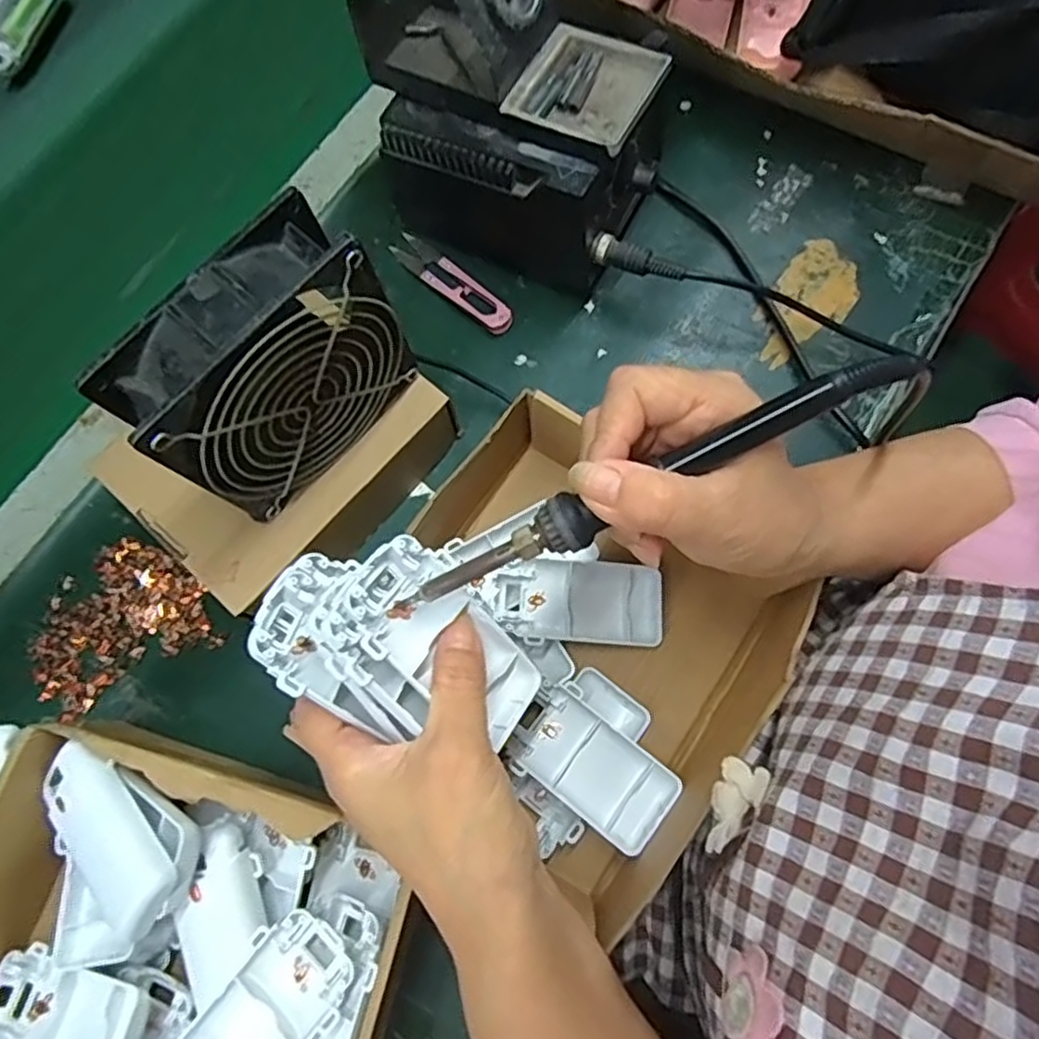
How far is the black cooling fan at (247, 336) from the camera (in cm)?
32.0
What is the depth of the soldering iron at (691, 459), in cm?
25.9
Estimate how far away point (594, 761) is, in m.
0.345
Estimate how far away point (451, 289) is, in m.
0.455
